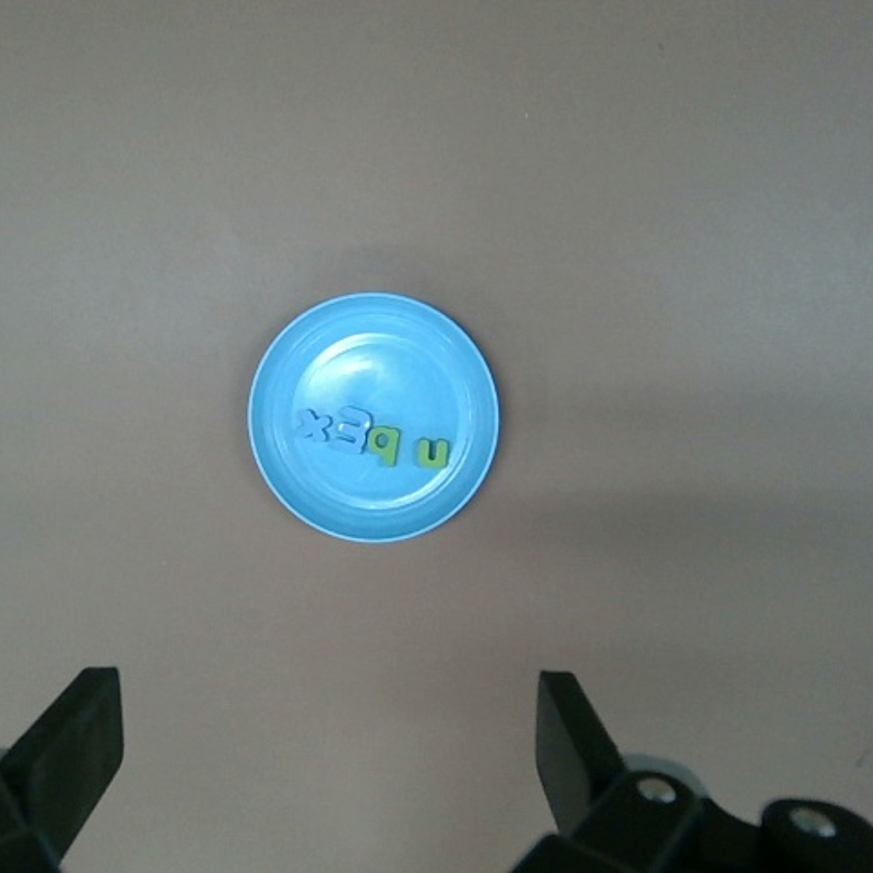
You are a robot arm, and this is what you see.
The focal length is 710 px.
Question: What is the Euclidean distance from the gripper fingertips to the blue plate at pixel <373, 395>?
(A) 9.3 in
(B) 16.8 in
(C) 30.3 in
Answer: B

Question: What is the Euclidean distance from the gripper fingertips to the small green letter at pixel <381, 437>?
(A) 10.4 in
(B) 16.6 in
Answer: B

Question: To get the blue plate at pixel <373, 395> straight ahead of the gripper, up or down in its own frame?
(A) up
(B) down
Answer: A

